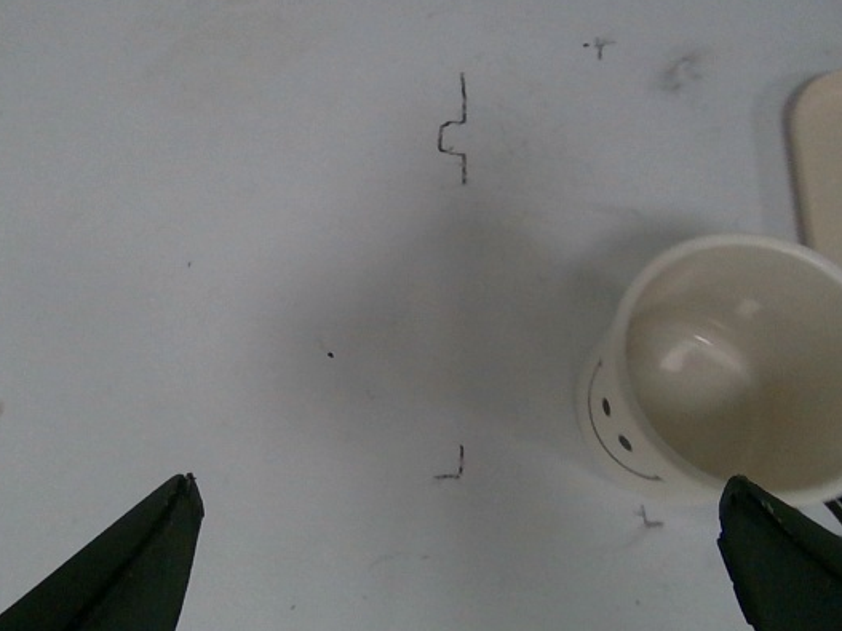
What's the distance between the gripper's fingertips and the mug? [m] 0.248 meters
